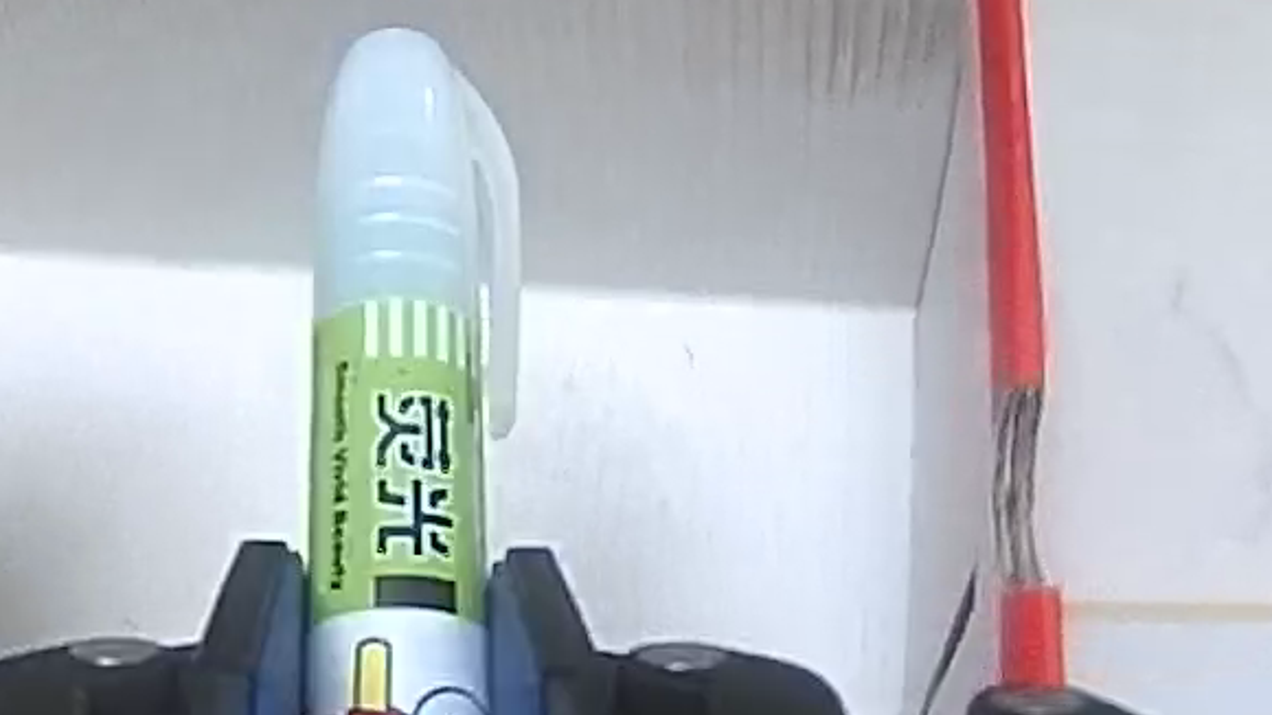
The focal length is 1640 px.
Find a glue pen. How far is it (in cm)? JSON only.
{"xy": [411, 439], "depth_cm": 15.1}
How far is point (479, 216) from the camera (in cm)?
17.0
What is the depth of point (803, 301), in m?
0.33
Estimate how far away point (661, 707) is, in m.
0.10
